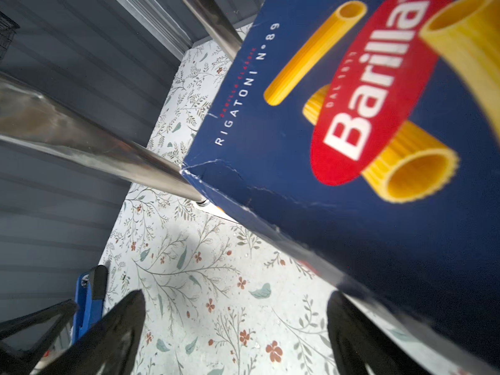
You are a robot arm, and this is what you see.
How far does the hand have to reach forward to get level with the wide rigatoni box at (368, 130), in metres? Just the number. 0.017
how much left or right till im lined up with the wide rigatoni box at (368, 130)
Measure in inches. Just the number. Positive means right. 2.0
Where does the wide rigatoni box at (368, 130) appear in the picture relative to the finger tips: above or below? above
